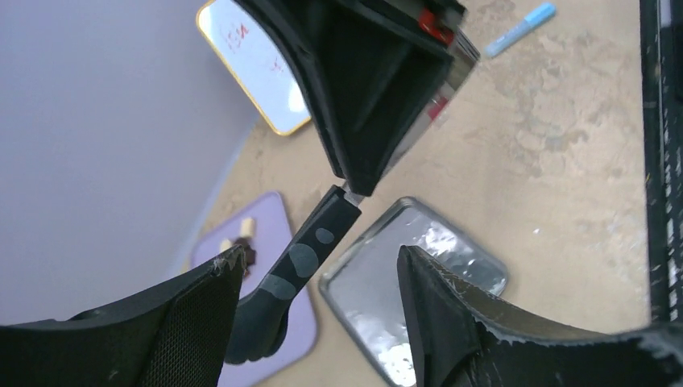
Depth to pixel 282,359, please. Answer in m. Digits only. 0.460
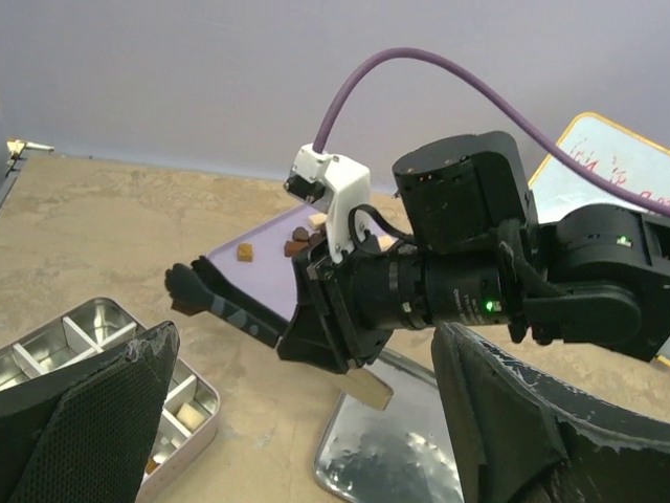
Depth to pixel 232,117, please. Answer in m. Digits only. 0.716
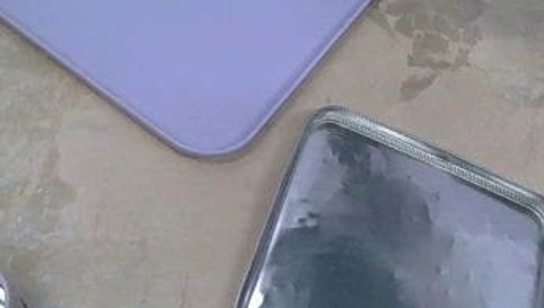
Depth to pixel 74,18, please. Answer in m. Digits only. 0.435
